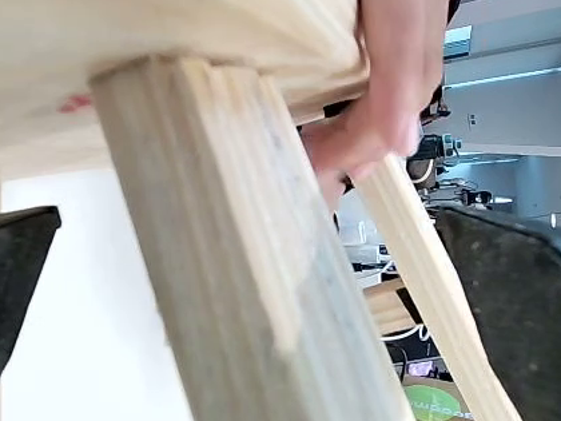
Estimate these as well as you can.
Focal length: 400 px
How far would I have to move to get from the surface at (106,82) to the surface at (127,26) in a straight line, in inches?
It's about 0.5 in.
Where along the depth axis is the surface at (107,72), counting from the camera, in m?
Roughly 0.061 m.
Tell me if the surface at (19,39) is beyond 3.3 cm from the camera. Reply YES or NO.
YES
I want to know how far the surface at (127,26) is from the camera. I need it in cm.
5.0 cm, roughly.
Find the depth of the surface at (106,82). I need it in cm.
Roughly 6.1 cm.
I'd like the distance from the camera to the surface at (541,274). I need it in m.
0.067 m, roughly.
